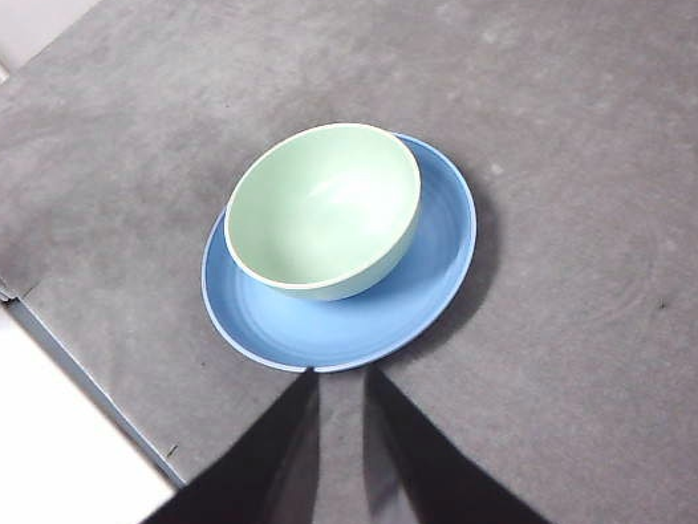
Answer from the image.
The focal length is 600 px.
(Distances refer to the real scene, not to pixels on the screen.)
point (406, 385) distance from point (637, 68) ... 29.1 centimetres
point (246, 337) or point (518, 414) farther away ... Point (246, 337)
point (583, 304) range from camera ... 35.9 centimetres
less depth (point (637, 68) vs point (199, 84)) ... Point (637, 68)
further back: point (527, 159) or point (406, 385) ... Point (527, 159)
